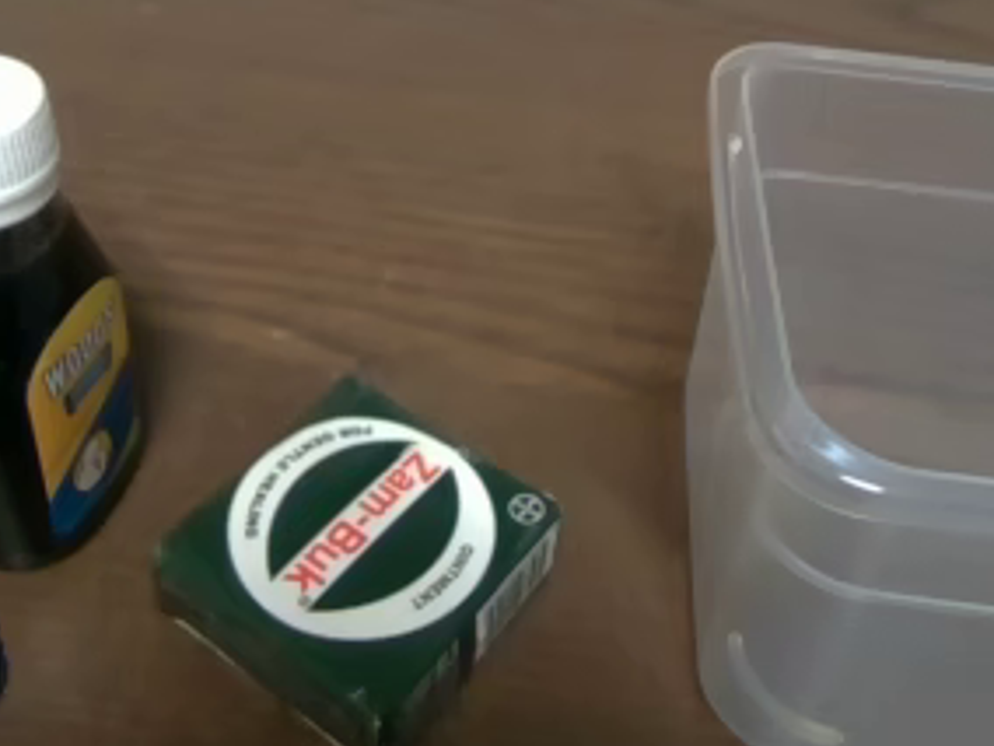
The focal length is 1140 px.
Planning a pinch grasp on the green Zam-Buk box @ column 351, row 569: how wide is it? 62 mm
Estimate, in the real 3D scene, the distance from the bottle @ column 12, row 330 to the green Zam-Buk box @ column 351, row 569. 82 mm
Find the distance between the bottle @ column 12, row 330 and the camera. 215 mm
